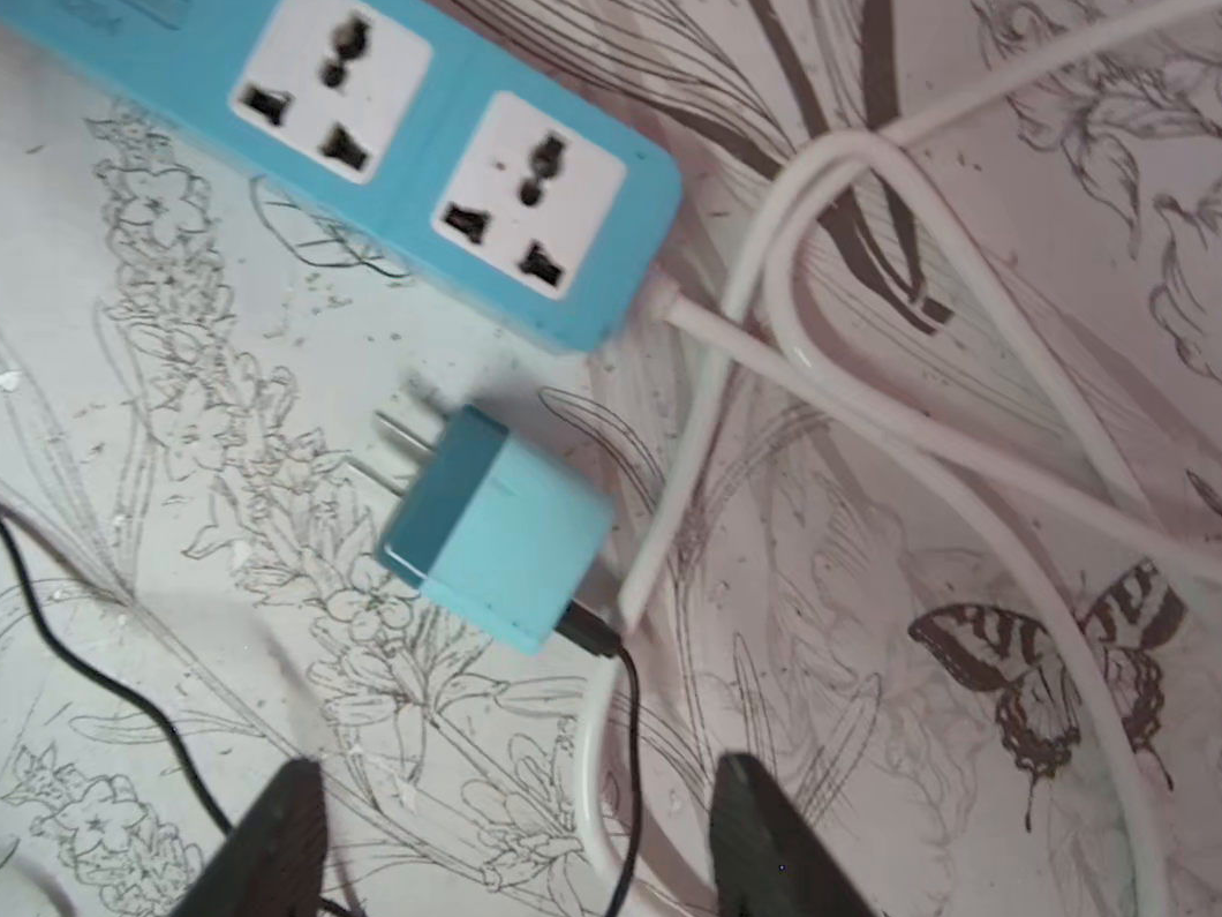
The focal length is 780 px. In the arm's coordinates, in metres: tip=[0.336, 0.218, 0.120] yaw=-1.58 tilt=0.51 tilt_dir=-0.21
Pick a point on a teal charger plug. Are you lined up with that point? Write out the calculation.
Teal charger plug: pixel (496, 532)
Going straight down, the gripper lands at: (481, 612)
Gap right in the image ≈ 0.003 m
Gap up in the image ≈ 0.017 m
Image right, in the arm's axes = (cos(yaw), sin(yaw)) = (cos(-1.58), sin(-1.58)) = (-0.009, -1.000)
Image up, in the arm's axes = (-sin(yaw), cos(yaw)) = (1.000, -0.009)
Move = gap right × image right + gap up × image up = 0.003 × (-0.009, -1.000) + 0.017 × (1.000, -0.009) = (0.017, -0.003) m
Goal = tip + move = (0.336, 0.218) + (0.017, -0.003) = (0.353, 0.215) m
Distance to move = √(0.017² + (-0.003)²) = 0.017 m
Lined up (within 0.02 m)? 0.017 < 0.02, so yes
